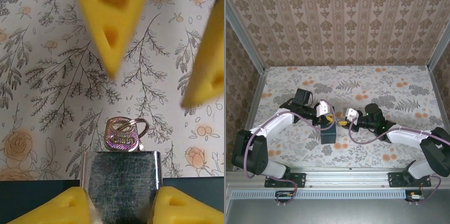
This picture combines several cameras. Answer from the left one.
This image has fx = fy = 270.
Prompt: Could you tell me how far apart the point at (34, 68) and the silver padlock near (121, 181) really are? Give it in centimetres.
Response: 23 cm

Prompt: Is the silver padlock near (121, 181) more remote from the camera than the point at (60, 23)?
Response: No

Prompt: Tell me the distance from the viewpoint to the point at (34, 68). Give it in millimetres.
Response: 294 mm

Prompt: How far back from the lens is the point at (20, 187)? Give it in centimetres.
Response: 11 cm

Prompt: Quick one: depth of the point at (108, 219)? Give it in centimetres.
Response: 9 cm

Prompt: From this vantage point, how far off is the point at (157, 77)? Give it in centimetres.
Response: 28 cm

